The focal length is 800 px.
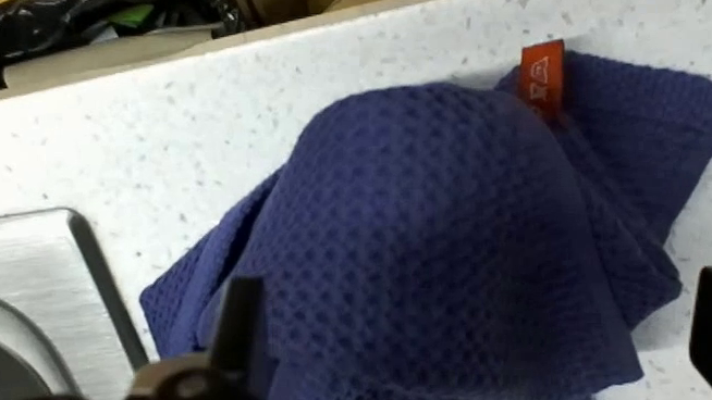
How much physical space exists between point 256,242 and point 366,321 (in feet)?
0.128

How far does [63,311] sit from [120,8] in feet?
1.247

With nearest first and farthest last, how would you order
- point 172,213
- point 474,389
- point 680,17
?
point 474,389
point 680,17
point 172,213

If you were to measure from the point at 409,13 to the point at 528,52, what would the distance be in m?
0.038

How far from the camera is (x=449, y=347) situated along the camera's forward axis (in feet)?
0.619

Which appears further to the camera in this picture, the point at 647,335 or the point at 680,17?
the point at 647,335

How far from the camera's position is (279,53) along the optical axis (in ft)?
0.831

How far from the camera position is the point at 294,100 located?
0.258 meters

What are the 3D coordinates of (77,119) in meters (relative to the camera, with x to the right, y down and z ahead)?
(-0.093, -0.027, 0.266)

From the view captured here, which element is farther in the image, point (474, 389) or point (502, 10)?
point (502, 10)

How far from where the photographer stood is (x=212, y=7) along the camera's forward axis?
1.977ft

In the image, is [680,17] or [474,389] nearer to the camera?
[474,389]

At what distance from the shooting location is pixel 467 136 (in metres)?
0.197

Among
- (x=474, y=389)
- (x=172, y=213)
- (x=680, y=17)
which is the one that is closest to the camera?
(x=474, y=389)

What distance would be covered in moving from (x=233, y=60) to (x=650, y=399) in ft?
0.609

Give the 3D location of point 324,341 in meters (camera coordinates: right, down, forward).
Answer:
(-0.007, 0.033, 0.186)

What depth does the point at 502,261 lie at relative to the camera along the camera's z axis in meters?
0.198

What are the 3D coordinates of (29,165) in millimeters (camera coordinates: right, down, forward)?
(-113, -12, 274)

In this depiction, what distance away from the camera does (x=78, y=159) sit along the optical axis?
271 mm

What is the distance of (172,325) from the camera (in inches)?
9.80

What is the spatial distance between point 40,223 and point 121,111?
0.169 feet

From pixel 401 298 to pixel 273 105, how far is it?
97mm

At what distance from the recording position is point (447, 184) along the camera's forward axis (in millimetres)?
193
